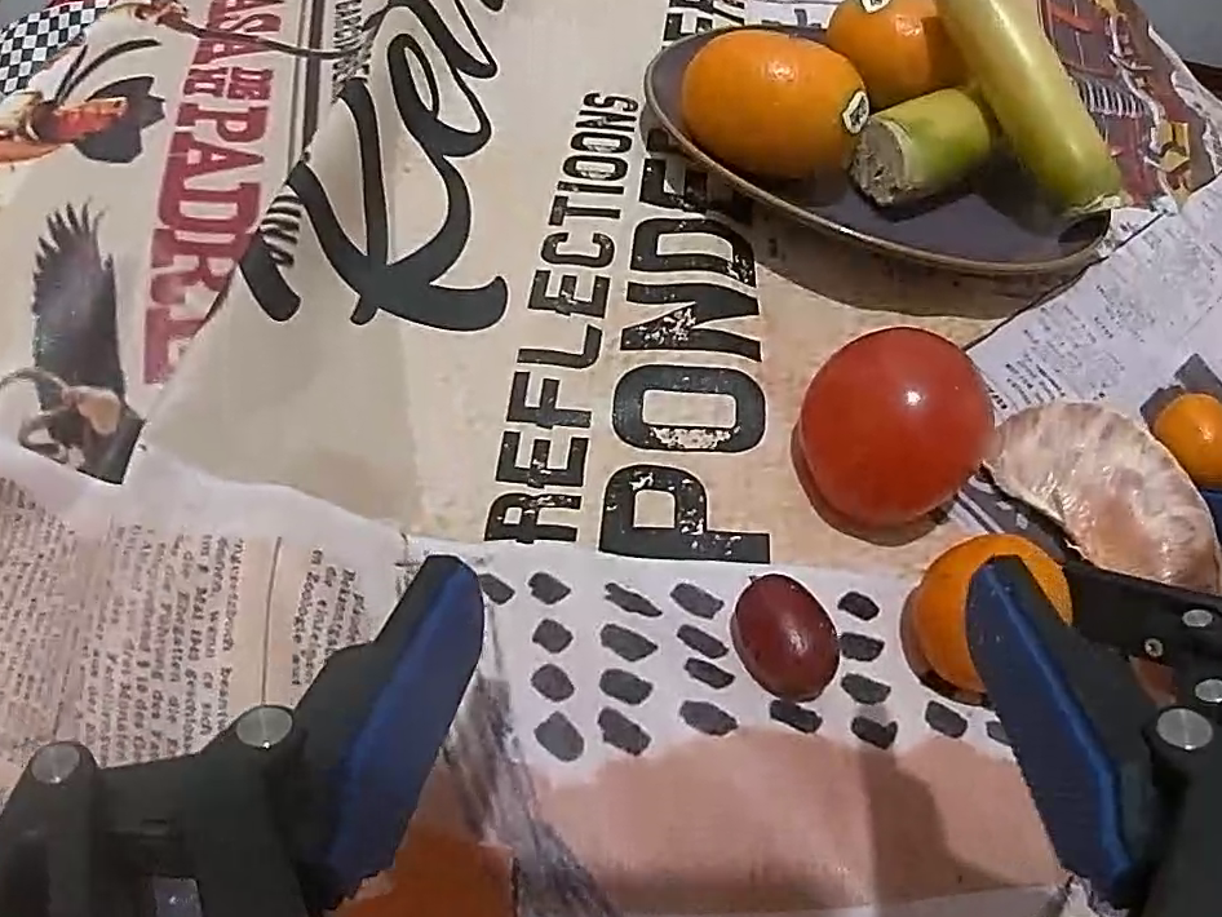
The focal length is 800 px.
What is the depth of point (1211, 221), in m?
0.330
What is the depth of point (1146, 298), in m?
0.285
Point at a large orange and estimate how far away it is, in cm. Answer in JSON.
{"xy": [779, 107], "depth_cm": 24.3}
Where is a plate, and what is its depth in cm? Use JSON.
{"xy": [987, 229], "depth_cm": 29.1}
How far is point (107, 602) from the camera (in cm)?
12.9
